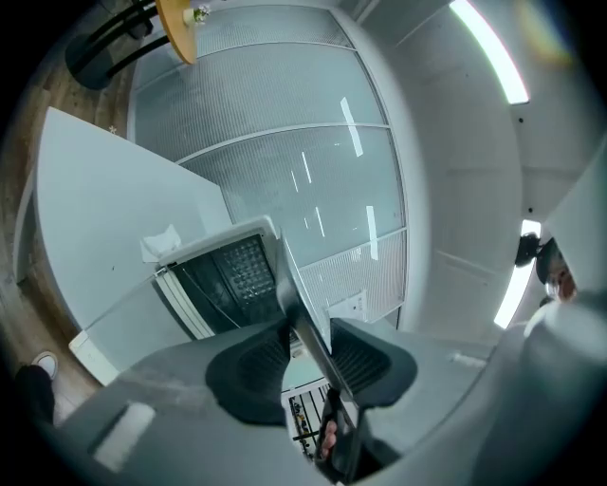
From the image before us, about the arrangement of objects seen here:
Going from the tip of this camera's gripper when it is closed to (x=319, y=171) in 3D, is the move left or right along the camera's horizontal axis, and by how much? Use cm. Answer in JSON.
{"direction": "right", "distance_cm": 8.8}

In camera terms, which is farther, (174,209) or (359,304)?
(359,304)

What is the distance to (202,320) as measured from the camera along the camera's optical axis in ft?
0.885

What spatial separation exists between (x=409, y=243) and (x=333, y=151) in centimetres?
128.0

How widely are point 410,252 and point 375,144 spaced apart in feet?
4.107

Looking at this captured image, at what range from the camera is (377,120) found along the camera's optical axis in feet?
3.447

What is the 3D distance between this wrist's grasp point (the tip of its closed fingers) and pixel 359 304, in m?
1.565

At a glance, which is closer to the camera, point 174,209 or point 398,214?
point 174,209

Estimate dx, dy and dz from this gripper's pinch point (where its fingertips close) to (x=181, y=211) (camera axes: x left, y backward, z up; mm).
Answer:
(420, -265, 166)

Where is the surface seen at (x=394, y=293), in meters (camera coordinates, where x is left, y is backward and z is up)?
(-1.093, -1.581, -0.607)

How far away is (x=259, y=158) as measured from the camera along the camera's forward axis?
910 mm

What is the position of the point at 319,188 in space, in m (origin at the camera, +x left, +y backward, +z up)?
(-0.096, -1.066, 0.445)

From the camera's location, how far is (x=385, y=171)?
1.189 m

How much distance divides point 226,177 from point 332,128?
929mm

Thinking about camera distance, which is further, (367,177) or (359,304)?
(359,304)

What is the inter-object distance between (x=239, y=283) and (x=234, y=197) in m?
0.699

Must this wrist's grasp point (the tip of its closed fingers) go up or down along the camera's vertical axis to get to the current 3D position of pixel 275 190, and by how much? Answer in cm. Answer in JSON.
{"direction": "up", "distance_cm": 45.5}

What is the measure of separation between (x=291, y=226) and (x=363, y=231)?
660 millimetres

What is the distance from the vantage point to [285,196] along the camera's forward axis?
1.016 meters

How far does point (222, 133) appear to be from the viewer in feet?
2.598

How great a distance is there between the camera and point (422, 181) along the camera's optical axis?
1344 mm

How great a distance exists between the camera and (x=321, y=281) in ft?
4.074

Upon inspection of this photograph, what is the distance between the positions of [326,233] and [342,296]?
2.171 feet

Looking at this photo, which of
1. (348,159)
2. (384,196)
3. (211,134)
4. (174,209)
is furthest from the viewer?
(384,196)

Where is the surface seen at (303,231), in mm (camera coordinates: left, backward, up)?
(22, -1108, 112)

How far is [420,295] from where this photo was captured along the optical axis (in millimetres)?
1788

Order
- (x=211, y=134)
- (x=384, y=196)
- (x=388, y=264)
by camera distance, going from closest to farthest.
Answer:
(x=211, y=134) → (x=384, y=196) → (x=388, y=264)
